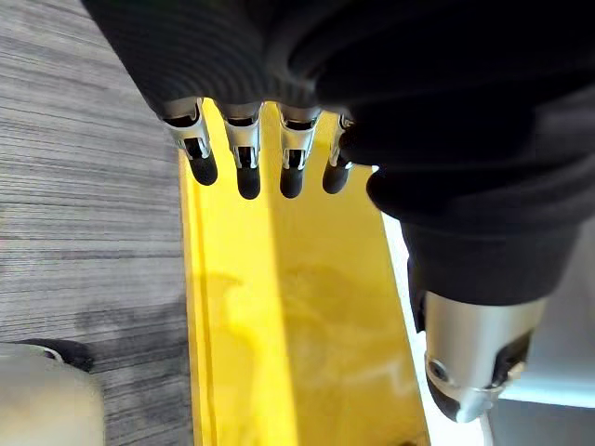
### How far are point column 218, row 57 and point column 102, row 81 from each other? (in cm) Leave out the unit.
73.8

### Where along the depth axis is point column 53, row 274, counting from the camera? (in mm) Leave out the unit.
479

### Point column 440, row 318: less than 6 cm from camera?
No

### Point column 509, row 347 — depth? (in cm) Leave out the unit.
10.7

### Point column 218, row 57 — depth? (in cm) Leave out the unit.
6.5

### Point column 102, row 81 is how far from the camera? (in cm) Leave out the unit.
60.4

